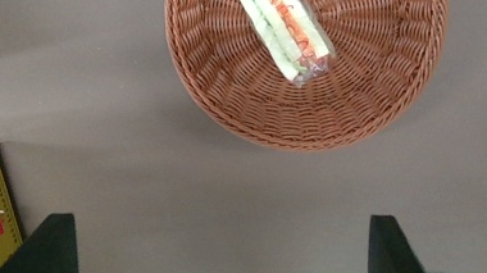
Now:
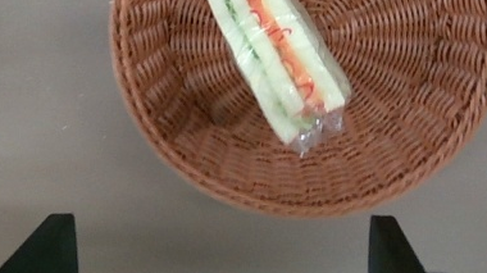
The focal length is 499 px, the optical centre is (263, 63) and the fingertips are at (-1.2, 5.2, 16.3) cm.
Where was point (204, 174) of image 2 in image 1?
[229, 117]
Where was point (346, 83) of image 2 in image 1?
[331, 43]
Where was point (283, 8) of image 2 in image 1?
out of view
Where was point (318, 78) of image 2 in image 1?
[311, 36]
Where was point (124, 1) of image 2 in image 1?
out of view
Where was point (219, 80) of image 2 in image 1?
[240, 49]
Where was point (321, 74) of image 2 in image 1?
[313, 34]
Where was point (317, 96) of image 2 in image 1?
[310, 48]
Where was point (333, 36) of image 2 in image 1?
[323, 17]
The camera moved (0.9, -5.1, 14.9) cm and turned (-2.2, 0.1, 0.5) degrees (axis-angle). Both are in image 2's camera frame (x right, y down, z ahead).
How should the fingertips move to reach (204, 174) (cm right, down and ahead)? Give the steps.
In image 1: (229, 117)
Lens distortion: small
Without the rotation = (229, 117) rotated by (2.2, -0.1, -0.5) degrees = (229, 98)
Disparity in y = 98 - 174 = -76 px
Pixels from centre = 98 - 63 = 35 px
Depth = (focal length × move down - pixels from centre × move ahead) / disparity = (499 × (-5.1) - 35 × 14.9) / (-76) = (-2544.9 - 521.5) / (-76) = -3066.4 / (-76) = 40.3 cm
Right of the camera = (x - centre x) × depth / focal length = (204 - 263) × 40.3 / 499 = -4.8 cm
Down from the camera = (y - centre y) × depth / focal length = (174 - 63) × 40.3 / 499 = 9.0 cm
From the fingertips = (right, down, depth) - fingertips = (-4.8, 9.0, 40.3) - (-1.2, 5.2, 16.3) = (-3.6, 3.8, 24.0) cm
Between the fingers? no
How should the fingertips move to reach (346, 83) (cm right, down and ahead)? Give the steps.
In image 1: (331, 43)
Lens distortion: small
Without the rotation = (331, 43) rotated by (2.2, -0.1, -0.5) degrees = (330, 23)
Disparity in y = 23 - 83 = -60 px
Pixels from centre = 23 - 63 = -40 px
Depth = (focal length × move down - pixels from centre × move ahead) / disparity = (499 × (-5.1) - (-40) × 14.9) / (-60) = (-2544.9 - (-596)) / (-60) = -1948.9 / (-60) = 32.5 cm
Right of the camera = (x - centre x) × depth / focal length = (346 - 263) × 32.5 / 499 = 5.4 cm
Down from the camera = (y - centre y) × depth / focal length = (83 - 63) × 32.5 / 499 = 1.3 cm
From the fingertips = (right, down, depth) - fingertips = (5.4, 1.3, 32.5) - (-1.2, 5.2, 16.3) = (6.6, -3.9, 16.2) cm
Between the fingers? no
